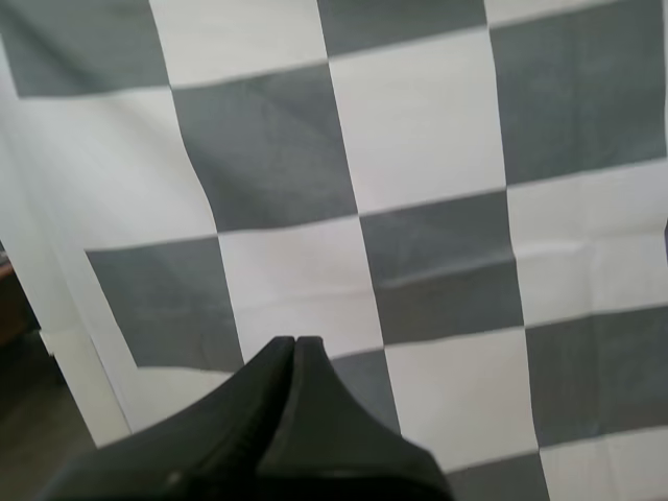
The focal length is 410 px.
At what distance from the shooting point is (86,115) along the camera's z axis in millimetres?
413

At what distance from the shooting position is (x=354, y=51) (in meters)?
0.400

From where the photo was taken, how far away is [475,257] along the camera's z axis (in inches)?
17.17

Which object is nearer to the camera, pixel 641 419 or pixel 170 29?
pixel 170 29

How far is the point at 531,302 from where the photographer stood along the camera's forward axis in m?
0.443

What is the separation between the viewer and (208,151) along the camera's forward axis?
42.4 cm

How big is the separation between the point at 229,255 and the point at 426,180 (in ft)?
0.739

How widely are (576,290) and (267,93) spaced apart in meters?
0.387

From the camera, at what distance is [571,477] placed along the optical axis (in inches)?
18.47

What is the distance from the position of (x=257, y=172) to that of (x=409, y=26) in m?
0.210

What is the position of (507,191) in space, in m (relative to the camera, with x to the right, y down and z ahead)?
(0.173, -0.060, 0.420)

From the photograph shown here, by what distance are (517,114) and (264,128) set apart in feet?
0.847

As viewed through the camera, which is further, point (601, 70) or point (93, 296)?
point (93, 296)

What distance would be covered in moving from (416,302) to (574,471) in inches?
10.92

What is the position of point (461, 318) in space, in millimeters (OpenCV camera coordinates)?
(133, 77, 448)

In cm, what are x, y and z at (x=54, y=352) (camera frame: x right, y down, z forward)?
(-33.0, 11.9, 46.3)

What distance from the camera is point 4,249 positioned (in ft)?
1.471

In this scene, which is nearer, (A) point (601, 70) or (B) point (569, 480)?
(A) point (601, 70)

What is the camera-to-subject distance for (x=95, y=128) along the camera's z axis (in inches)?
16.49

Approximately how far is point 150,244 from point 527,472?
50.3 centimetres

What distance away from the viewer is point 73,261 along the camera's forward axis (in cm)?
45.2
